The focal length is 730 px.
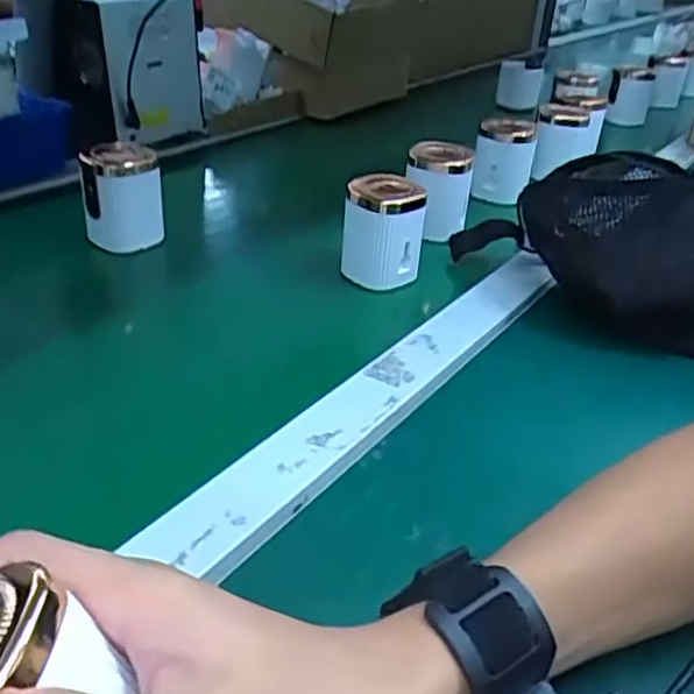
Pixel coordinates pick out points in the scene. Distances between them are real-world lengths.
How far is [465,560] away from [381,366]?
0.224m

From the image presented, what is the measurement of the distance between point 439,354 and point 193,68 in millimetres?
486

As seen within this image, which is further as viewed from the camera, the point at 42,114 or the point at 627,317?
the point at 42,114

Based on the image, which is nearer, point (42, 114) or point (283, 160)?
point (42, 114)

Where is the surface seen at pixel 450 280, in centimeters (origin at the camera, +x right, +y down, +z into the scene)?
(8.7, -5.7, 61.6)

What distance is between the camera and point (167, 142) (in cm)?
80.2

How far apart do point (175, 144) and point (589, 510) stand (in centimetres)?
67.2

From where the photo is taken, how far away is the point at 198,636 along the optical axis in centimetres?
19.3

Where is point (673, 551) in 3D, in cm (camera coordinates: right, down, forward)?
(12.3, 7.7, 27.4)

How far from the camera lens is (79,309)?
68.9cm

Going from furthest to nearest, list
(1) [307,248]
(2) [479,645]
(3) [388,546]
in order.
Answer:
(1) [307,248]
(3) [388,546]
(2) [479,645]

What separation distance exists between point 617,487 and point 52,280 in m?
0.557

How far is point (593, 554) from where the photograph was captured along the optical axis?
0.258 meters

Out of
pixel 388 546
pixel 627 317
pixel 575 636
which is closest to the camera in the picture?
pixel 575 636

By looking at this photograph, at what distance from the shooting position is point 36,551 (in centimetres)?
20.3

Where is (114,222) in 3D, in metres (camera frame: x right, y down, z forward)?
(-0.183, -0.098, 0.574)

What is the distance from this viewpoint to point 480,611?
225 mm

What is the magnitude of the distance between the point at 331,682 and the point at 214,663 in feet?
0.110

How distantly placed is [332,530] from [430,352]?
16.7 cm

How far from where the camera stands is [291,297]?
23.71 inches

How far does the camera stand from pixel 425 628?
223 mm

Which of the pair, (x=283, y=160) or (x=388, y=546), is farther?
(x=283, y=160)

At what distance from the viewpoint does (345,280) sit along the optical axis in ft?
1.865
